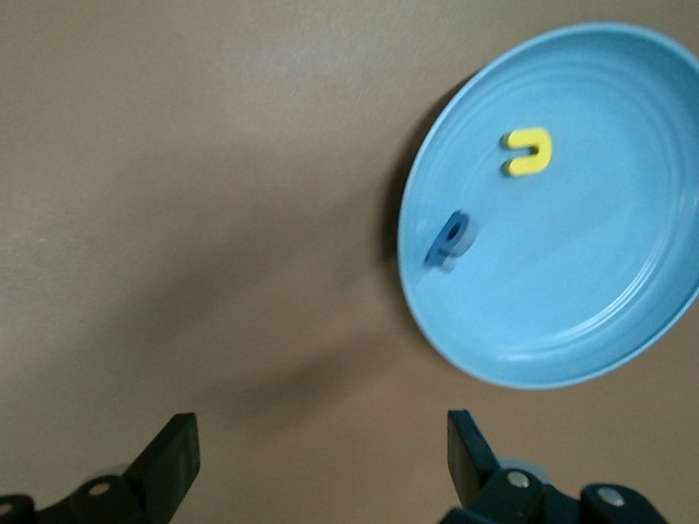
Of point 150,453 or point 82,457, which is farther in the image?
point 82,457

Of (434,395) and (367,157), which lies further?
(434,395)

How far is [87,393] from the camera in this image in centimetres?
23.7

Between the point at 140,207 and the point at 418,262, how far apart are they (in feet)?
0.483

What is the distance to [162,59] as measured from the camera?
0.195 metres

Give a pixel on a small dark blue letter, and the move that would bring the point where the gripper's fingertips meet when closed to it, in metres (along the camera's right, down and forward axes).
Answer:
(450, 241), offset (0.063, -0.071, 0.059)

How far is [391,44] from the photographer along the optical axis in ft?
0.682

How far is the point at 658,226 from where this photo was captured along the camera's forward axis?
25.3 cm

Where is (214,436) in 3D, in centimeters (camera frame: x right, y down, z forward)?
(-8.4, 10.5, 25.7)

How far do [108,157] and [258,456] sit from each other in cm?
19.4

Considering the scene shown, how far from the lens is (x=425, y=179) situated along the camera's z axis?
0.717 feet

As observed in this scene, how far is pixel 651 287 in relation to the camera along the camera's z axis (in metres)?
0.259

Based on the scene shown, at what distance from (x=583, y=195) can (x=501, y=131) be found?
65 millimetres

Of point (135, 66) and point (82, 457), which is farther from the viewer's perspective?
point (82, 457)

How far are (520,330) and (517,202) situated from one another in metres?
0.080

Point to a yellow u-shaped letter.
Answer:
(544, 151)

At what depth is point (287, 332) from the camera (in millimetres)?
244

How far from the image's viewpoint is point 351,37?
0.204 m

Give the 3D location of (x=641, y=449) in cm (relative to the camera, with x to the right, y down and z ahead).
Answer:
(21.9, 14.0, 31.6)
